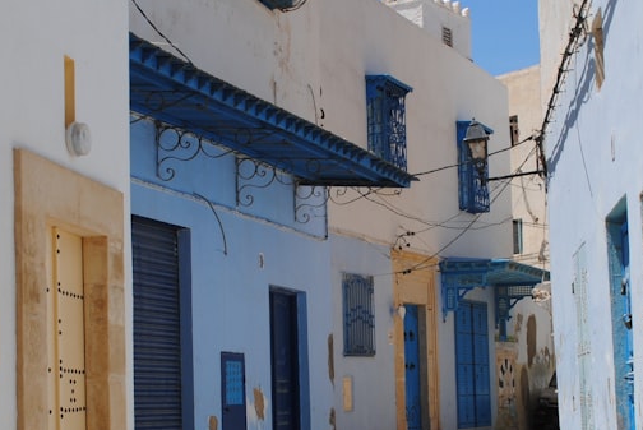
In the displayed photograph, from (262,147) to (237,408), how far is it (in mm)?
2763

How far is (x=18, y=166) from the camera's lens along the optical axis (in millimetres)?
5350

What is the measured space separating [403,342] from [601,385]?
11.3m

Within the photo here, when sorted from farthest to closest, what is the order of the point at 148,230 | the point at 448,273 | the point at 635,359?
the point at 448,273
the point at 148,230
the point at 635,359

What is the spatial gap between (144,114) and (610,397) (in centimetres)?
468

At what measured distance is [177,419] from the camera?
36.7ft

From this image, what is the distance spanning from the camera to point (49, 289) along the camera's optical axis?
19.6ft

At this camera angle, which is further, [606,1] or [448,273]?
[448,273]

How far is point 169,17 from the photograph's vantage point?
38.4ft

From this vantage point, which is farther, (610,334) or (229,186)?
(229,186)

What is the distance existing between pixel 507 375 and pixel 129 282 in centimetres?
1929

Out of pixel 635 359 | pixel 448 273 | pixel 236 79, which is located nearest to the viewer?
pixel 635 359

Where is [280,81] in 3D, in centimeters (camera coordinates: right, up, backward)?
(-50, 161, -1443)

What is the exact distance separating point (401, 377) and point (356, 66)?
5.36 m

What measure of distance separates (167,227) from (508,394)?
15.1 m

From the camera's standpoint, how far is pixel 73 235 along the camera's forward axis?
6.32m

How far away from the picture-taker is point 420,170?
72.4 ft

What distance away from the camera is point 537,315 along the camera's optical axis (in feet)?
93.5

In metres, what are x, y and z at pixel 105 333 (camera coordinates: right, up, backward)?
(-1.16, -0.64, -6.34)

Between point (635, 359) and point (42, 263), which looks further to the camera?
point (635, 359)

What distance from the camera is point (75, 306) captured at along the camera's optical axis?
630 cm

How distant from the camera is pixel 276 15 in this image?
14.4 meters

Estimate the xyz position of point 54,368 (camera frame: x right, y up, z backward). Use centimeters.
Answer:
(-135, -77, -598)
